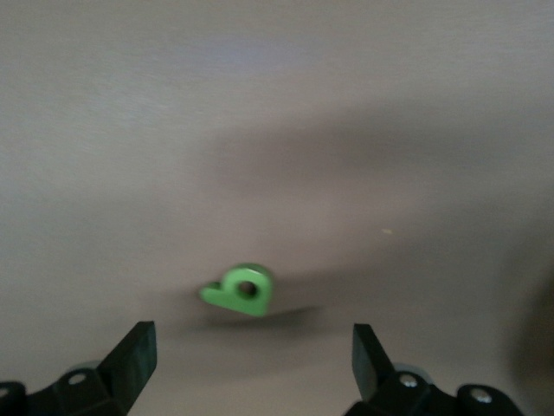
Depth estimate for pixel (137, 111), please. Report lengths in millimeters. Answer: 153 millimeters.
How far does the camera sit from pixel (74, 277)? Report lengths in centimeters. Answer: 17.4 centimeters.
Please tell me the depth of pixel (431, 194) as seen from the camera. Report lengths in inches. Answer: 6.3 inches.
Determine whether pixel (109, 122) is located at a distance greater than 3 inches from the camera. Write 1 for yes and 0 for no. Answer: 1
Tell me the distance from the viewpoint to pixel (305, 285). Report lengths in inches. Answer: 6.8 inches.
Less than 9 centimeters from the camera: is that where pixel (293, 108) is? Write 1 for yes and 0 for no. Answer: 0
